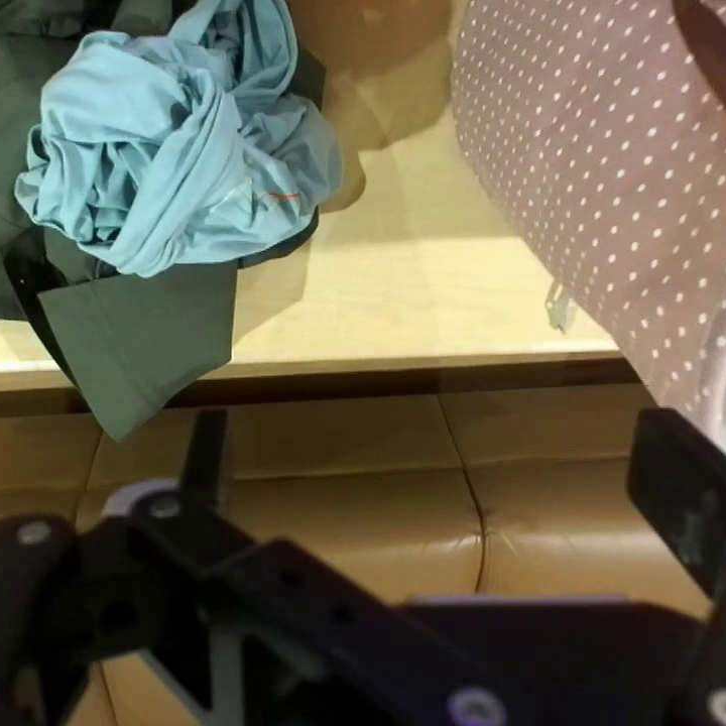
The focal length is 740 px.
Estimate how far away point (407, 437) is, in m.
1.24
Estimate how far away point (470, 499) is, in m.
1.11
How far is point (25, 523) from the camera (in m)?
0.11
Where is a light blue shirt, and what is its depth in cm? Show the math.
Position in the image: (184, 172)
Opposite edges: (136, 39), (205, 262)
Span in the image = √((205 − 136)² + (262 − 39)²) = 233 px
Actual span ≈ 15.2 cm
Distance from the camera = focal length × actual span ÷ span in the image = 740 × 15.2 ÷ 233 = 48.3 cm
